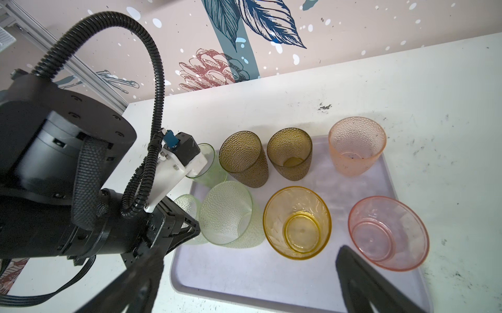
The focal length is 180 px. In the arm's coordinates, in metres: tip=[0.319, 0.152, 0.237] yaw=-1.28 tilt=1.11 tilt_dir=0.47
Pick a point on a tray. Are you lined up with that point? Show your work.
Tray: at (253, 277)
Going straight down, the gripper lands at: (300, 273)
Offset right in the image ≈ -0.074 m
Offset up in the image ≈ -0.003 m
Image right, in the arm's axes = (cos(yaw), sin(yaw)) = (cos(-1.28), sin(-1.28)) = (0.287, -0.958)
Image up, in the arm's axes = (-sin(yaw), cos(yaw)) = (0.958, 0.287)
Move = offset right * image right + offset up * image up = -0.074 * (0.287, -0.958) + (-0.003) * (0.958, 0.287) = (-0.024, 0.070) m
Goal = tip + move = (0.319, 0.152) + (-0.024, 0.070) = (0.295, 0.222) m
Length of the move = sqrt((-0.024)^2 + 0.070^2) = 0.074 m
Lined up (within 0.02 m)? 0.074 >= 0.02, so no
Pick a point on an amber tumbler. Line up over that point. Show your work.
Amber tumbler: at (243, 160)
Going straight down, the gripper lands at: (300, 273)
Offset right in the image ≈ -0.078 m
Offset up in the image ≈ 0.184 m
Image right, in the arm's axes = (cos(yaw), sin(yaw)) = (cos(-1.28), sin(-1.28)) = (0.287, -0.958)
Image up, in the arm's axes = (-sin(yaw), cos(yaw)) = (0.958, 0.287)
Move = offset right * image right + offset up * image up = -0.078 * (0.287, -0.958) + 0.184 * (0.958, 0.287) = (0.154, 0.128) m
Goal = tip + move = (0.319, 0.152) + (0.154, 0.128) = (0.473, 0.280) m
Length of the move = sqrt(0.154^2 + 0.128^2) = 0.200 m
Lined up before moving (within 0.02 m)? 0.200 >= 0.02, so no
